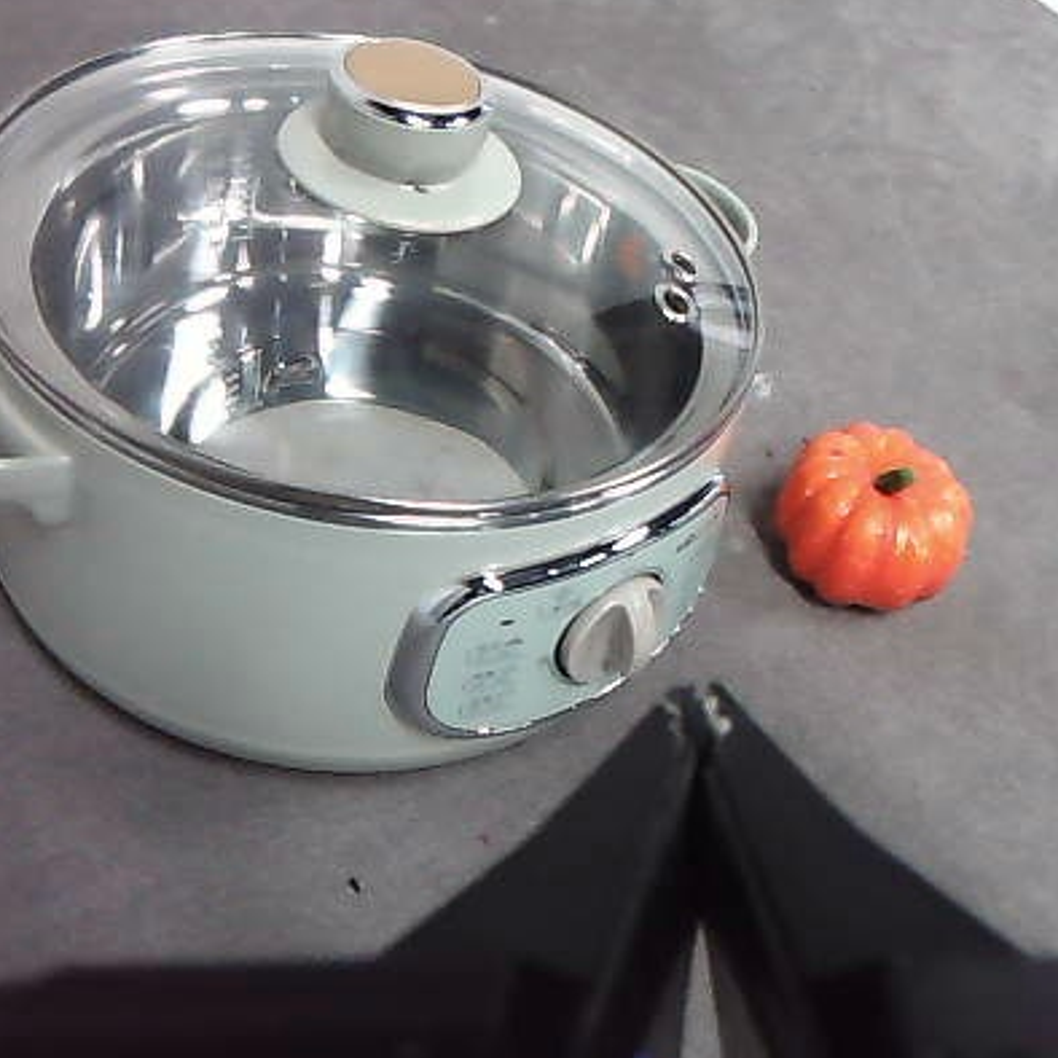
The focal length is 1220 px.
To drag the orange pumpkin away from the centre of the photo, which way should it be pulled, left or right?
Right.

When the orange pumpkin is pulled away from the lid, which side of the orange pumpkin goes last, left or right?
Left.

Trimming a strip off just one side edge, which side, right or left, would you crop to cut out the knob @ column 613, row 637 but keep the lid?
Right.

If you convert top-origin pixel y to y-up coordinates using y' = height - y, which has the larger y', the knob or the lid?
The lid.

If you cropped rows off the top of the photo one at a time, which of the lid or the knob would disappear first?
The lid.

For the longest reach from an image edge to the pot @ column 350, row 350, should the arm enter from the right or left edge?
Right.

